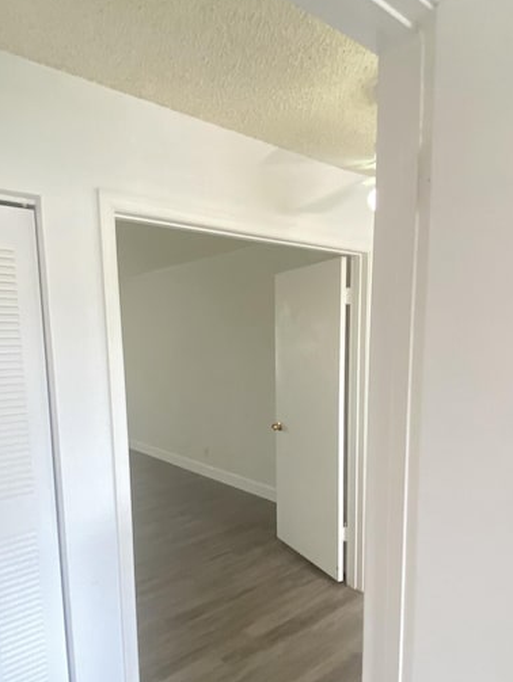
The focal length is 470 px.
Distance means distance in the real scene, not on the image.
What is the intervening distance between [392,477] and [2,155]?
142cm

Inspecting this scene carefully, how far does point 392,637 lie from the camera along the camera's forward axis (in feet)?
2.68

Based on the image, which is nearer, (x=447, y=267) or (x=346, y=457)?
(x=447, y=267)

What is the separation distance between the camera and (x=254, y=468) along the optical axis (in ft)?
14.6

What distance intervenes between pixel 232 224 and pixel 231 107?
1.31 feet

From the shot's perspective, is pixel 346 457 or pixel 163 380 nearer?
pixel 346 457

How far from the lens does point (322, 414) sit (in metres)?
2.88

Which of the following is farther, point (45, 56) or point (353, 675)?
point (353, 675)

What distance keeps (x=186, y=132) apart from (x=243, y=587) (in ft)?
8.00

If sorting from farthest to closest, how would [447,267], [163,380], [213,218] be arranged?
[163,380] > [213,218] > [447,267]

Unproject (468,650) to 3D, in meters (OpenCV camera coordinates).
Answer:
(0.33, 0.49, 0.70)

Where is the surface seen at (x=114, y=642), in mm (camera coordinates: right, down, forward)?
(-530, 1128, 1590)

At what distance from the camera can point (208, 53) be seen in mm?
1506

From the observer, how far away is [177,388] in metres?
5.41

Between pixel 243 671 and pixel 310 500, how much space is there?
3.89ft

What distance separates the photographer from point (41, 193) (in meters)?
1.51

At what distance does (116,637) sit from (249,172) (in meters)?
1.92

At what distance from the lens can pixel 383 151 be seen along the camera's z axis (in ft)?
2.96

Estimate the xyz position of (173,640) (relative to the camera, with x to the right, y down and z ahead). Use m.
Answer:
(-0.43, 1.54, 2.20)

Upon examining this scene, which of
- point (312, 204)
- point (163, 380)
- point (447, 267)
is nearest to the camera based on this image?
point (447, 267)

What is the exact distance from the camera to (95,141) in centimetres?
164

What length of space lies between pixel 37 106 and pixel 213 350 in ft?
11.3

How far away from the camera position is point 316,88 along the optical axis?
5.70 feet
